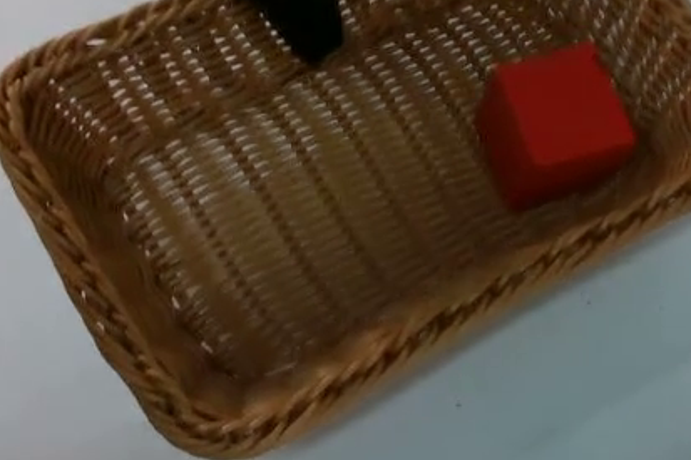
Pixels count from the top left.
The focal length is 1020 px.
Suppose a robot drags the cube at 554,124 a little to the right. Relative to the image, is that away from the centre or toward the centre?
away from the centre
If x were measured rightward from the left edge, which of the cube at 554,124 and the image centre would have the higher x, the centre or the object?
the object
